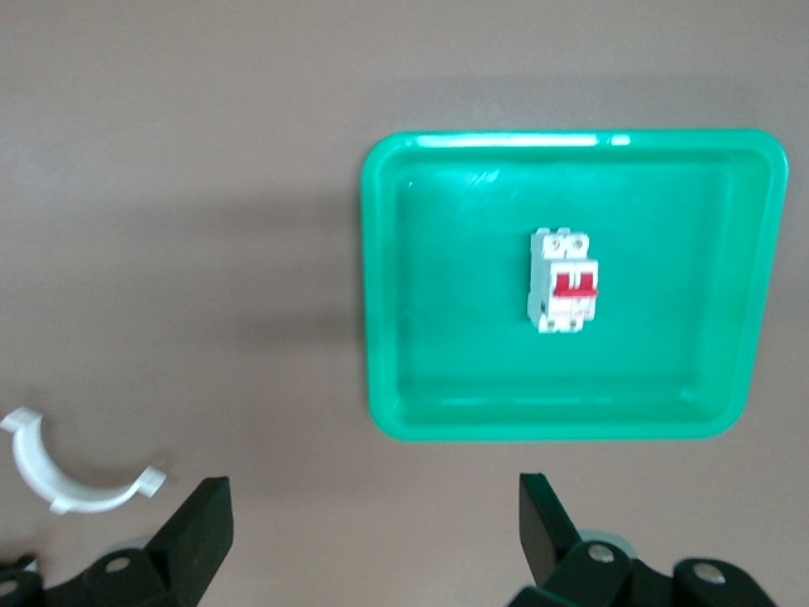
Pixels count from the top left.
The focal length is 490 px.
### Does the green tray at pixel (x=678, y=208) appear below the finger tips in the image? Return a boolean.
false

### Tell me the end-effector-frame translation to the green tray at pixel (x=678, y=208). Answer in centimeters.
right by 24.1; up by 11.3; forward by 25.8

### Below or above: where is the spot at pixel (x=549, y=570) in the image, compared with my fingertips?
below

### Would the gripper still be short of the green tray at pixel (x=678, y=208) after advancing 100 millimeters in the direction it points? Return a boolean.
true

